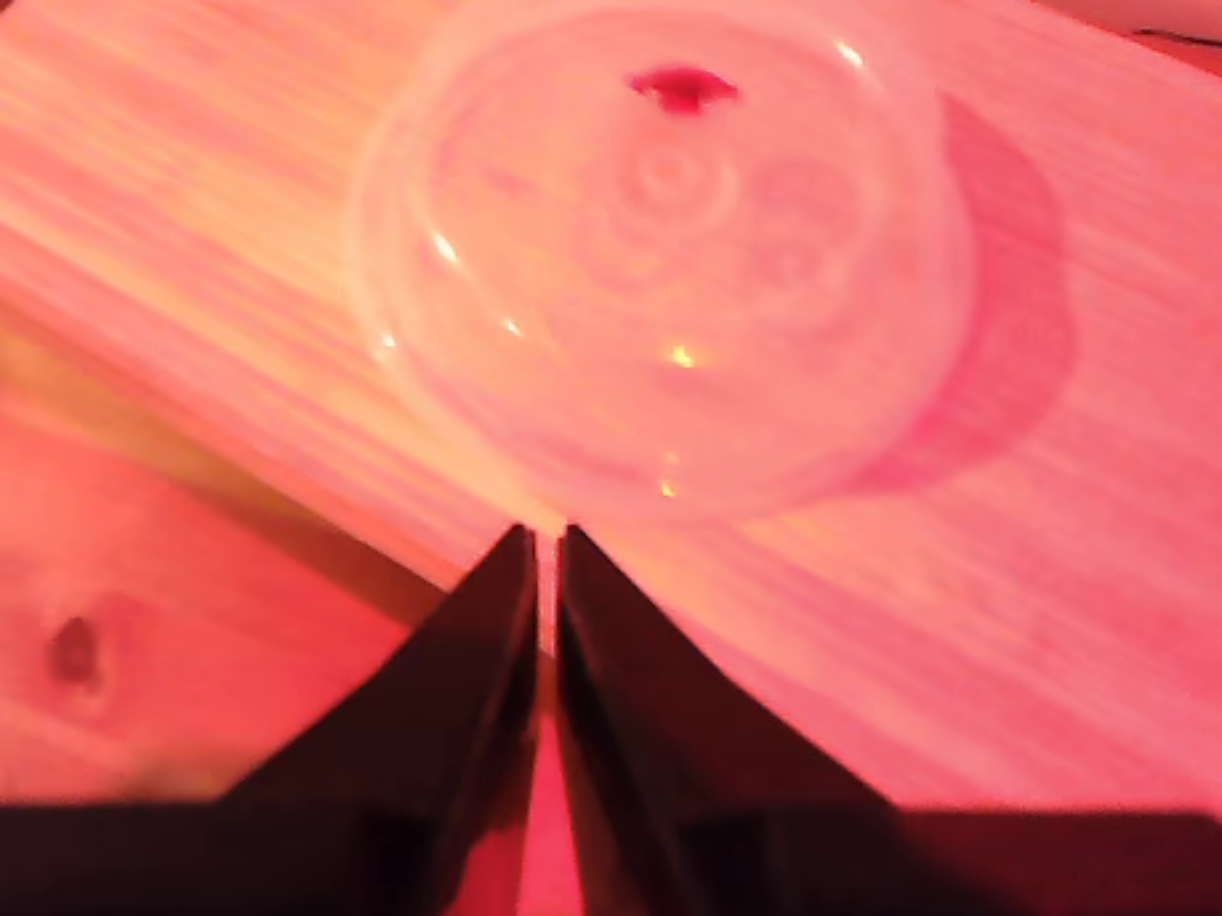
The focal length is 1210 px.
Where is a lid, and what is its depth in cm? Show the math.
Location: (664, 225)
Endpoints: (352, 227), (970, 227)
Size in the image = 970 - 352 = 618 px
Physical size: about 18.7 cm
Depth = focal length * physical size / size in the image = 1210 * 18.7 / 618 = 36.6 cm
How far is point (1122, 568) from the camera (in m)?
0.32
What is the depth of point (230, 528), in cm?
46.6
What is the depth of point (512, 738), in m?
0.11
